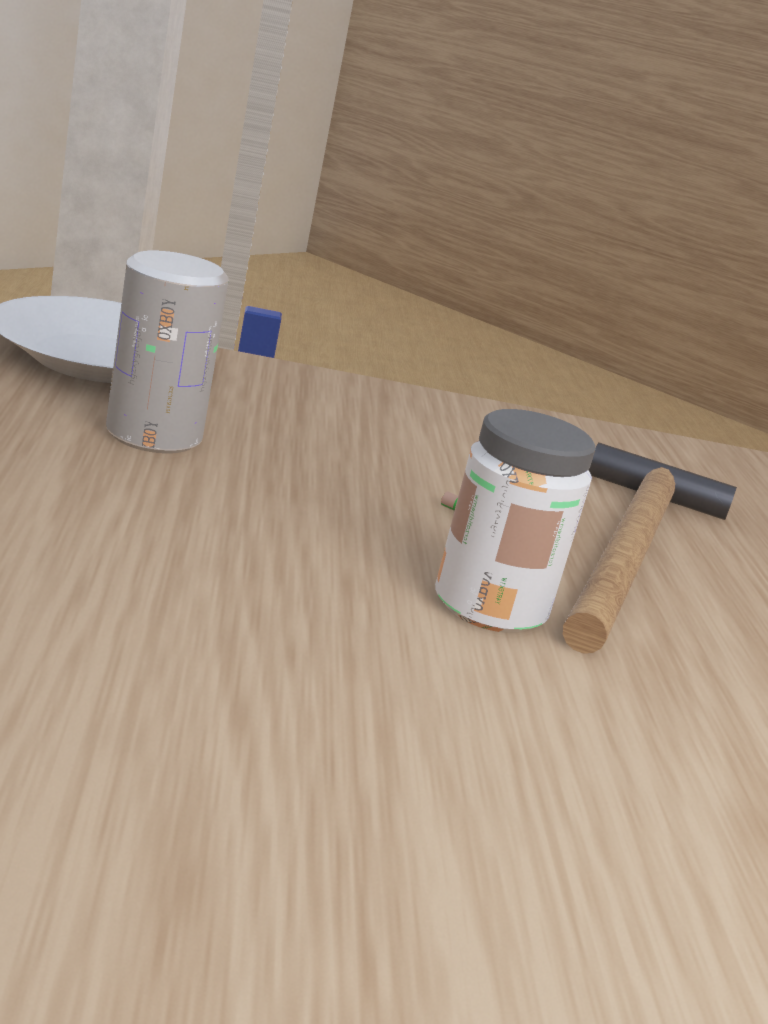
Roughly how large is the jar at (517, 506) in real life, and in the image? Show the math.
True size ≈ 12.5 cm
Edges: (482, 627), (545, 415)
Apparent size = √((545 - 482)² + (627 - 415)²) = 221 px
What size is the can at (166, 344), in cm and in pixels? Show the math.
True size ≈ 13.2 cm
Edges: (151, 451), (180, 253)
Apparent size = √((180 - 151)² + (451 - 253)²) = 200 px
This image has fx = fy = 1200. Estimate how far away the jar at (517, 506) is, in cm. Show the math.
Distance = focal length · true size / apparent size = 1200 · 12.5 / 221 = 67.9 cm
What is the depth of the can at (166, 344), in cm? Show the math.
Distance = focal length · true size / apparent size = 1200 · 13.2 / 200 = 79.2 cm
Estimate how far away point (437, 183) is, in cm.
413.7
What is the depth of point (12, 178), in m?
3.380
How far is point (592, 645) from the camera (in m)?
0.671
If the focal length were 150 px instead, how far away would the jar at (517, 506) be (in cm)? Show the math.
Distance = focal length · true size / apparent size = 150 · 12.5 / 221 = 8.5 cm
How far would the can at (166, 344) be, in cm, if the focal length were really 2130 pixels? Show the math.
Distance = focal length · true size / apparent size = 2130 · 13.2 / 200 = 140.6 cm
